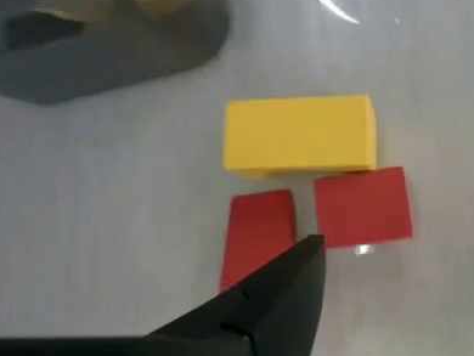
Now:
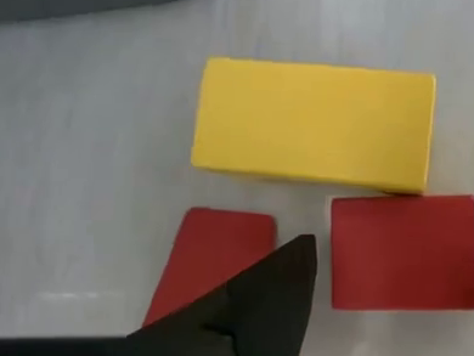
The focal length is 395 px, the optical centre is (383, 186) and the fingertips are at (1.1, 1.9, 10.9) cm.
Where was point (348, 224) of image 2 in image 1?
[325, 193]
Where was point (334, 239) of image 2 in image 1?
[318, 205]
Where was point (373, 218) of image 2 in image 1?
[341, 188]
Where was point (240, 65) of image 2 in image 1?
[247, 105]
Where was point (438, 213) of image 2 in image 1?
[380, 180]
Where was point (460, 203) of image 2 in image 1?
[393, 172]
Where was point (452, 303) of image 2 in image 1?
[396, 235]
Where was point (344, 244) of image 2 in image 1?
[324, 207]
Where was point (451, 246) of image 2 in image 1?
[390, 199]
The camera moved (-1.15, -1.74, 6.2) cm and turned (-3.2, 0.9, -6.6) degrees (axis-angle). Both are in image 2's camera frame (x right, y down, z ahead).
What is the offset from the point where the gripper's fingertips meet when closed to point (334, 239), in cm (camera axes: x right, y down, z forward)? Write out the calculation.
Match in image 1: (318, 205)
Lens distortion: small
Without the rotation = (318, 205) rotated by (3.2, -0.9, 6.6) degrees = (311, 175)
Disparity in y = 175 − 239 = -64 px
Pixels from centre = 175 − 186 = -11 px
Depth = (focal length × move down − pixels from centre × move ahead) / disparity = (395 × (-1.74) − (-11) × 6.2) / (-64) = (-687.3 − (-68.2)) / (-64) = -619.1 / (-64) = 9.7 cm
Right of the camera = (x − centre x) × depth / focal length = (334 − 383) × 9.7 / 395 = -1.2 cm
Down from the camera = (y − centre y) × depth / focal length = (239 − 186) × 9.7 / 395 = 1.3 cm
Offset = (right, down, depth) − fingertips = (-1.2, 1.3, 9.7) − (1.1, 1.9, 10.9) = (-2.3, -0.6, -1.2) cm
Is that point where the fingertips would close? maybe
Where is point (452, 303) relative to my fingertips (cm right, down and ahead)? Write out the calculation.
Match in image 1: (396, 235)
Lens distortion: small
Without the rotation = (396, 235) rotated by (3.2, -0.9, 6.6) degrees = (385, 214)
Disparity in y = 214 − 303 = -89 px
Pixels from centre = 214 − 186 = 28 px
Depth = (focal length × move down − pixels from centre × move ahead) / disparity = (395 × (-1.74) − 28 × 6.2) / (-89) = (-687.3 − 173.6) / (-89) = -860.9 / (-89) = 9.7 cm
Right of the camera = (x − centre x) × depth / focal length = (452 − 383) × 9.7 / 395 = 1.7 cm
Down from the camera = (y − centre y) × depth / focal length = (303 − 186) × 9.7 / 395 = 2.9 cm
Offset = (right, down, depth) − fingertips = (1.7, 2.9, 9.7) − (1.1, 1.9, 10.9) = (0.6, 1.0, -1.2) cm
Is that point where the fingertips would close? yes
